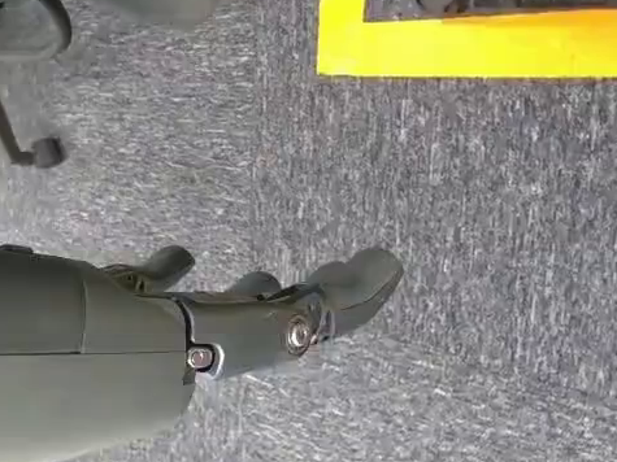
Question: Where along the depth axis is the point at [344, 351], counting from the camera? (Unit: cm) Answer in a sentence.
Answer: From the lens, the point at [344, 351] is about 70.4 cm away.

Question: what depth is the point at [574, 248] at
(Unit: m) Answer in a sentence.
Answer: The point at [574, 248] has a depth from the camera of 0.547 m.

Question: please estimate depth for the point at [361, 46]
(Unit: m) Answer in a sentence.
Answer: The point at [361, 46] is at a depth of 0.626 m.

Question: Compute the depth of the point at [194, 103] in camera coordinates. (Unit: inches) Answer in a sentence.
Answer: From the viewpoint of this photo, the point at [194, 103] is 30.5 in away.

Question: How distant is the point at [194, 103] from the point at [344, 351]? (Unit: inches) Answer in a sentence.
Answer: The 3D distance between the point at [344, 351] and the point at [194, 103] comes to 15.4 in.

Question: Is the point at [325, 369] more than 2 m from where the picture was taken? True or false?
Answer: False

